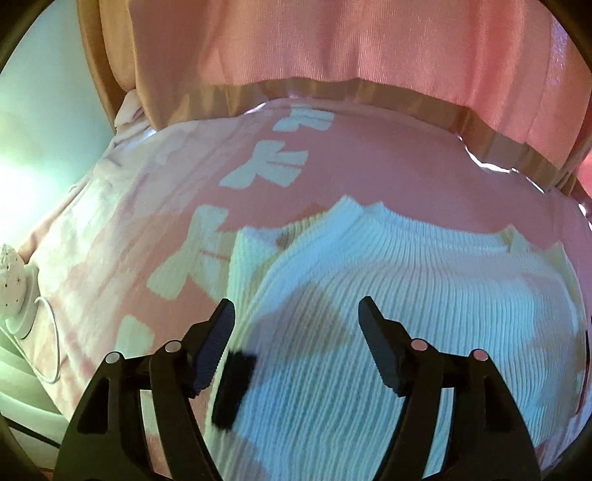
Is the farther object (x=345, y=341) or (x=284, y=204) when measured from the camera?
(x=284, y=204)

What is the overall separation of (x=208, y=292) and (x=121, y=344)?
0.360 ft

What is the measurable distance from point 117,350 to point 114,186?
0.270 metres

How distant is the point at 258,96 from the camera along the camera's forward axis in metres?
0.349

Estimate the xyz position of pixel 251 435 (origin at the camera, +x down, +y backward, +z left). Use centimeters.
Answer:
(12.6, -10.6, 3.0)

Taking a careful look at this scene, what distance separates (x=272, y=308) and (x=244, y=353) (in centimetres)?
3.7

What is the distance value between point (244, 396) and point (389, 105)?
474mm

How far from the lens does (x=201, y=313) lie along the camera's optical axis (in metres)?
0.174

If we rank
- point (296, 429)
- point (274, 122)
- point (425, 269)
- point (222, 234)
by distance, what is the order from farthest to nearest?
point (274, 122), point (222, 234), point (425, 269), point (296, 429)

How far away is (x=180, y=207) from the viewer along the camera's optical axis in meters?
0.247

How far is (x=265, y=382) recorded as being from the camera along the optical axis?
124 millimetres

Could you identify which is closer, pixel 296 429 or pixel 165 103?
pixel 296 429

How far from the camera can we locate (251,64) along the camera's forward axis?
28.6cm

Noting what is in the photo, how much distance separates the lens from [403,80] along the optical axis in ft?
0.960

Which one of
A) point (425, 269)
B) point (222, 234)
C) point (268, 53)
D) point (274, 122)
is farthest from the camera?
point (274, 122)

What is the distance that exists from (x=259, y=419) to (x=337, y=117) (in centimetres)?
43.0

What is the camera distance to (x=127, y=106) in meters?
0.301

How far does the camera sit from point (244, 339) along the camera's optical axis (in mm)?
135

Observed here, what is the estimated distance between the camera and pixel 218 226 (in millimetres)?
228

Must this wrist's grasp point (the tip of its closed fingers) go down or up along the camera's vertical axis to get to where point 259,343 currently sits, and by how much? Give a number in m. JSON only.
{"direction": "down", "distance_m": 0.031}

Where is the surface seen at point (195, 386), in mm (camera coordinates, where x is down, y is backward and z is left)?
(49, -60, 35)

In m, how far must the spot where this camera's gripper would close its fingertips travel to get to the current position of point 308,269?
0.041

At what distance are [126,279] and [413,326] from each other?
0.895 feet

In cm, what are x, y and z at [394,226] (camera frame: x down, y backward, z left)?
(-1.5, -21.2, -9.6)

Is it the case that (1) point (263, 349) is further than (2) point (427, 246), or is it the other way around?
(2) point (427, 246)

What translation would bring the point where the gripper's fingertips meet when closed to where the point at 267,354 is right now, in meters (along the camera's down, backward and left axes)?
(0.038, -0.002, 0.019)

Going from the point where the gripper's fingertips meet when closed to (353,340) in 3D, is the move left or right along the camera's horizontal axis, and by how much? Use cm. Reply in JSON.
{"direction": "right", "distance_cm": 3.7}
